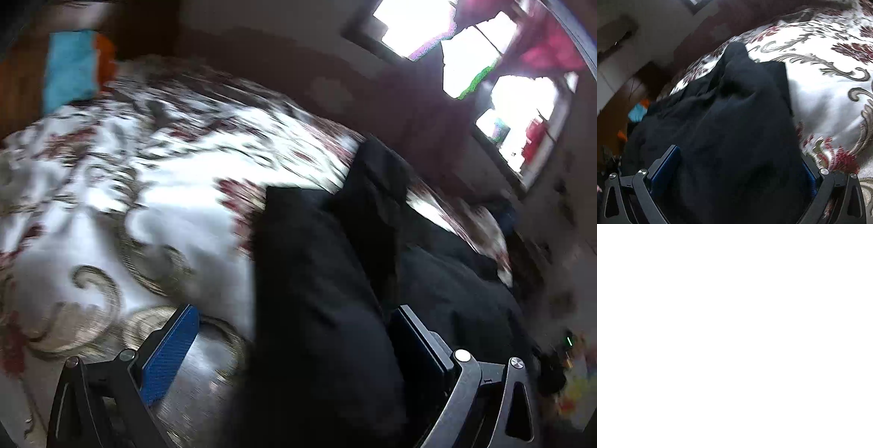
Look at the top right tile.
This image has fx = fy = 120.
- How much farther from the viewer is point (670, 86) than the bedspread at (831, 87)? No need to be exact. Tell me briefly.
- Something like 45 inches.
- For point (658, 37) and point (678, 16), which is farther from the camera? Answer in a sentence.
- The more distant is point (658, 37).
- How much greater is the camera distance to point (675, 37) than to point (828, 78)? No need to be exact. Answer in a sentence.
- Point (675, 37) sits 38 inches further back.
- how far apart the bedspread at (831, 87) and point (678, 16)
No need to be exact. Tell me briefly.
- About 54 inches apart.
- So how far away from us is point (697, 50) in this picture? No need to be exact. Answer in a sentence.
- Its depth is about 45 inches.
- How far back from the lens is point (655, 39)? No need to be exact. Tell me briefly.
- 42 inches, roughly.
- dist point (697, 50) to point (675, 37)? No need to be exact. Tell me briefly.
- roughly 13 inches
